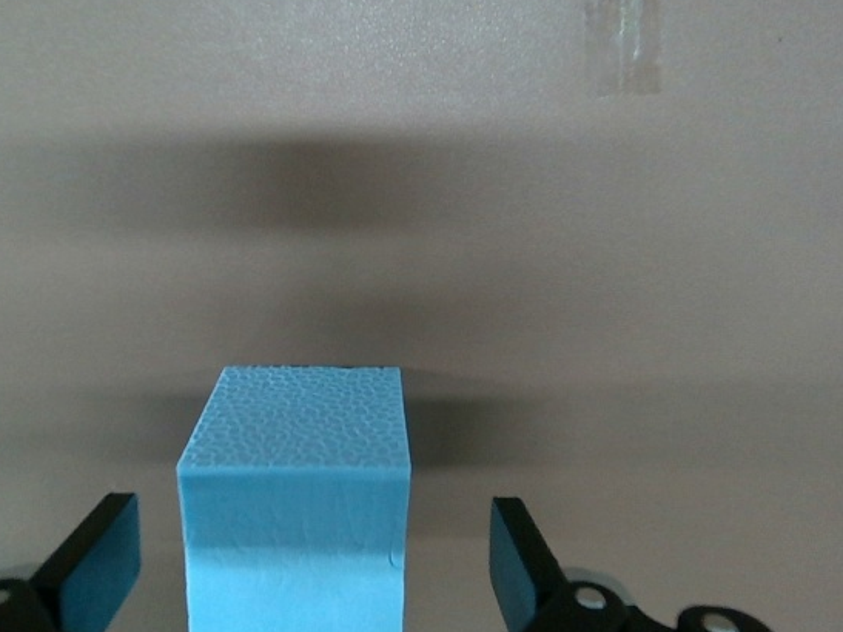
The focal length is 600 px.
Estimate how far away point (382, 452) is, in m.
0.16
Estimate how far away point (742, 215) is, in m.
0.19
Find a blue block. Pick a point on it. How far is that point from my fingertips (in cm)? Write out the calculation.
Where the fingertips would meet: at (317, 508), depth ≈ 16.4 cm
Blue block: at (293, 464), depth ≈ 15.4 cm
Ahead = object depth - fingertip depth = 15.4 - 16.4 = -1.0 cm
Right of the fingertips ≈ -0.5 cm
Down from the fingertips ≈ -1.5 cm
Distance = √(ahead² + right² + down²) = √((-1.0)² + (-0.5)² + (-1.5)²) = 1.9 cm
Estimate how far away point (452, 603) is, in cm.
24.0
